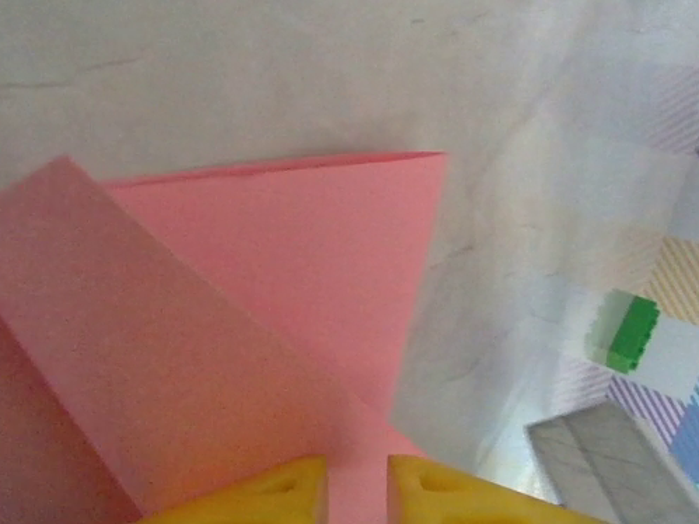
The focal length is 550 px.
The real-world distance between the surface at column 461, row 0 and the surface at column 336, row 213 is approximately 5.1 cm.
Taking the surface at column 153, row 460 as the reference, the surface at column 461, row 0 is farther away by 3.4 cm.
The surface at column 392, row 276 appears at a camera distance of 11.2 cm.
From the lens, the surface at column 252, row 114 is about 7.3 cm away.
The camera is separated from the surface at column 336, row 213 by 8.9 cm.
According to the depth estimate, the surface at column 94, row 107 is 5.6 cm from the camera.
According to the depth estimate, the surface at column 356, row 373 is 11.4 cm from the camera.
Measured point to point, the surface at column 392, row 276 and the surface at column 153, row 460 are 5.8 cm apart.
